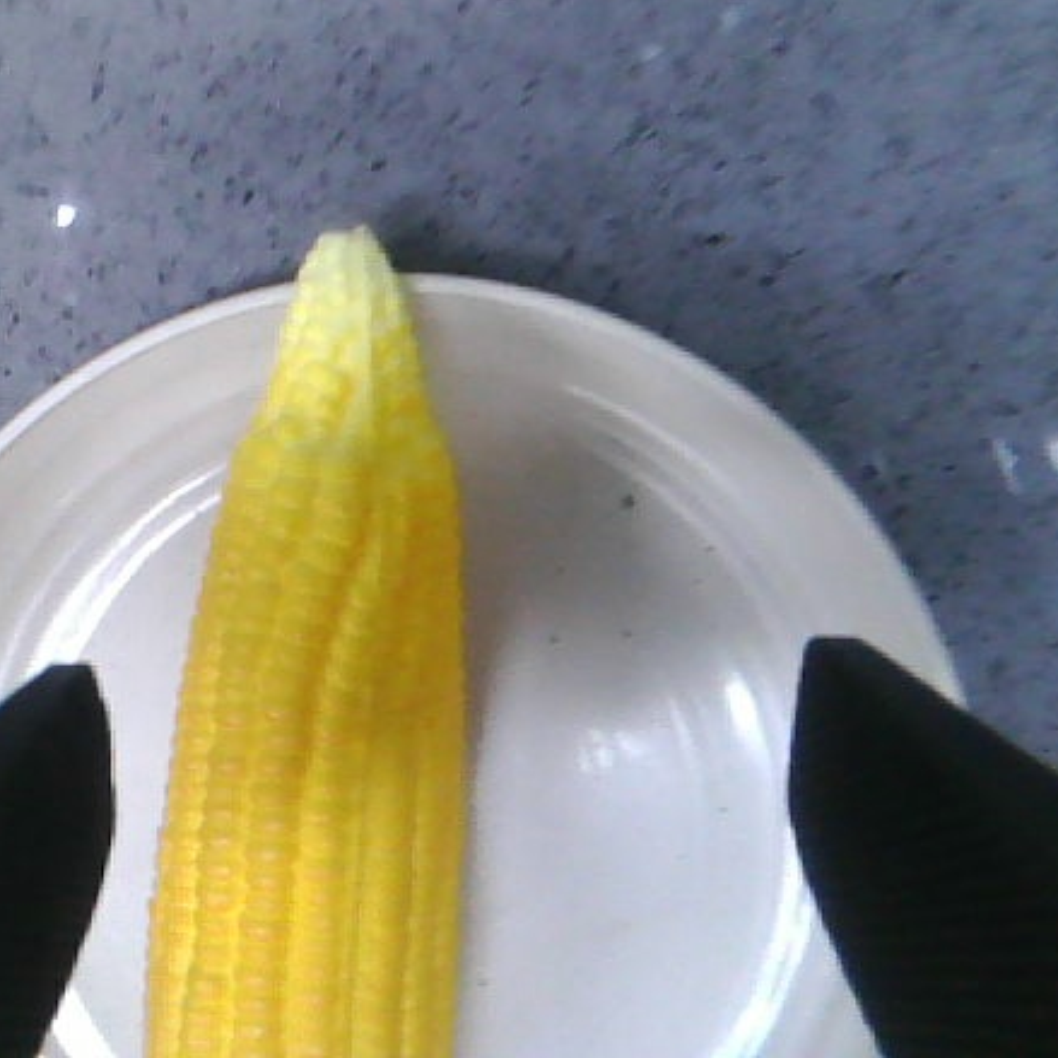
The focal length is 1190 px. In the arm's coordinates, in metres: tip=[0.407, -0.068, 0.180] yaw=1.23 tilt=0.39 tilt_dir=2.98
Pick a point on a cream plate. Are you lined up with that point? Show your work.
Cream plate: pixel (661, 541)
Where the gripper would land: (485, 597)
Offset right in the image ≈ 0.031 m
Offset up in the image ≈ 0.011 m
Image right, in the arm's axes = (cos(yaw), sin(yaw)) = (cos(1.23), sin(1.23)) = (0.334, 0.942)
Image up, in the arm's axes = (-sin(yaw), cos(yaw)) = (-0.942, 0.334)
Move = offset right · image right + offset up · image up = 0.031 · (0.334, 0.942) + 0.011 · (-0.942, 0.334) = (0.000, 0.033) m
New position = tip + move = (0.407, -0.068) + (0.000, 0.033) = (0.407, -0.035) m
Distance to move = √(0.000² + 0.033²) = 0.033 m
Lined up (within 0.02 m)? 0.033 ≥ 0.02, so no
